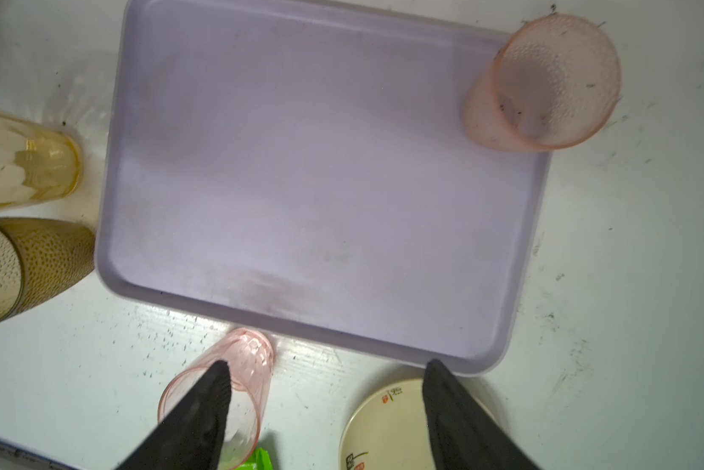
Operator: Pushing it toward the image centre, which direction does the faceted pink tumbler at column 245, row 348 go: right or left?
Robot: right
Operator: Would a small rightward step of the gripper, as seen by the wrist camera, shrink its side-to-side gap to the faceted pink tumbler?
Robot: no
